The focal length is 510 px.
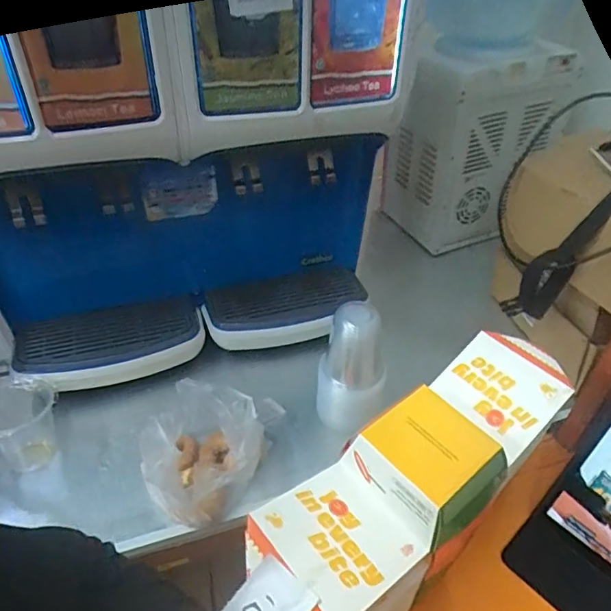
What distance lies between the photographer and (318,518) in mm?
417

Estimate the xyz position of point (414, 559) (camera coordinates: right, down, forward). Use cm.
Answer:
(8.8, 20.5, 40.9)

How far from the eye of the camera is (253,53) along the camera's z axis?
563 mm

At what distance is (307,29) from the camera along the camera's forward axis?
0.557 meters

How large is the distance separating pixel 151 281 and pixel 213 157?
349 millimetres

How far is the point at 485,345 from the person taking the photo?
0.542m

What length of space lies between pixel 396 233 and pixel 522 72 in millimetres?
371

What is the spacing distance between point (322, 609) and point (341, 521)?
73 mm

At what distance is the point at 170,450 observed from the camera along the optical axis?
0.535 metres

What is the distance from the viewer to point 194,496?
565 millimetres

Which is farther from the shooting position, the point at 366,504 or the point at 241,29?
the point at 241,29

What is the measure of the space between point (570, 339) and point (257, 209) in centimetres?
50.0

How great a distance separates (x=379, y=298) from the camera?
1041 millimetres

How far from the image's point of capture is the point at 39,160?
49.1cm

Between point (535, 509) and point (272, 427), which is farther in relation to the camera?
point (272, 427)

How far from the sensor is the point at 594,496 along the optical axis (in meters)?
0.558

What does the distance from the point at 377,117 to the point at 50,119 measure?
0.367 metres

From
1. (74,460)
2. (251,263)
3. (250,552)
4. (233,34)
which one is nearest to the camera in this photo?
(250,552)

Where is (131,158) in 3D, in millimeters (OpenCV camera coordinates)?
(-188, -159, 550)

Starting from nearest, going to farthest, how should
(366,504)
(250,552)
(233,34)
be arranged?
1. (250,552)
2. (366,504)
3. (233,34)

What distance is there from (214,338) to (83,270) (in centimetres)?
22.7

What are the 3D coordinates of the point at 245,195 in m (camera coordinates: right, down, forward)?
(-0.086, -0.158, 0.728)
